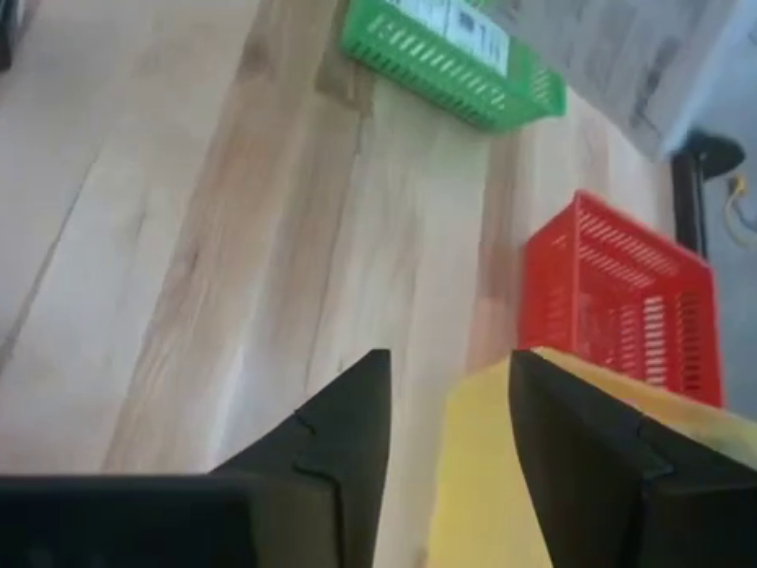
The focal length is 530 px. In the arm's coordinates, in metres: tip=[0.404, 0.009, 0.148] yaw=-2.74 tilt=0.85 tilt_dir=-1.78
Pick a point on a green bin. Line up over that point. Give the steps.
Green bin: pixel (447, 46)
Spot straight below the gripper: (230, 408)
Error right in the image ≈ 0.088 m
Error up in the image ≈ 0.202 m
Image right, in the arm's axes = (cos(yaw), sin(yaw)) = (cos(-2.74), sin(-2.74)) = (-0.920, -0.391)
Image up, in the arm's axes = (-sin(yaw), cos(yaw)) = (0.391, -0.920)
Move = error right × image right + error up × image up = 0.088 × (-0.920, -0.391) + 0.202 × (0.391, -0.920) = (-0.002, -0.220) m
Goal = tip + move = (0.404, 0.009) + (-0.002, -0.220) = (0.402, -0.211) m
Length of the move = √((-0.002)² + (-0.220)²) = 0.220 m
Already lined up (within 0.02 m)? 0.220 ≥ 0.02, so no
